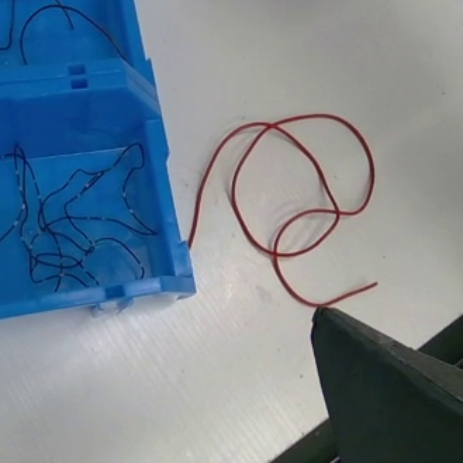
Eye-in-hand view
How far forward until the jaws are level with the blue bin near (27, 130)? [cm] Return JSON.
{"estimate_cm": 24.2}

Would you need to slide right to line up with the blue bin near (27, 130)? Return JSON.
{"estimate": false}

